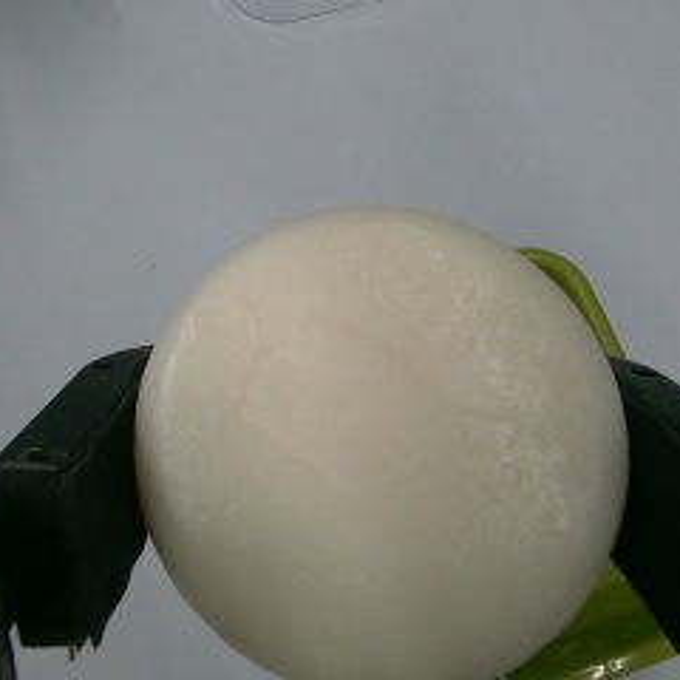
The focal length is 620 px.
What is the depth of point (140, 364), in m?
0.09
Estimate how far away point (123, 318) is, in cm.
23.6
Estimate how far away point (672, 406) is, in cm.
7.6
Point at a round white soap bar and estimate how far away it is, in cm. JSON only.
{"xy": [383, 446], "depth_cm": 7.0}
